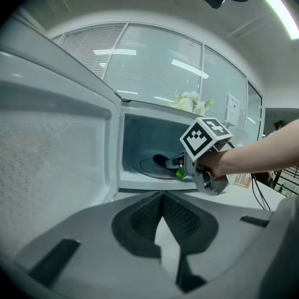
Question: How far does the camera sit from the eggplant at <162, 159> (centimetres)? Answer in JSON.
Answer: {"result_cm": 35.0}

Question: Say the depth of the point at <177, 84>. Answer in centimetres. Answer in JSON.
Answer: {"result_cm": 79.1}

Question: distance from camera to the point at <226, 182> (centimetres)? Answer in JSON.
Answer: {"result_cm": 15.6}

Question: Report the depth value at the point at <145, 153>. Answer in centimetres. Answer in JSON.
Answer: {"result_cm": 49.3}

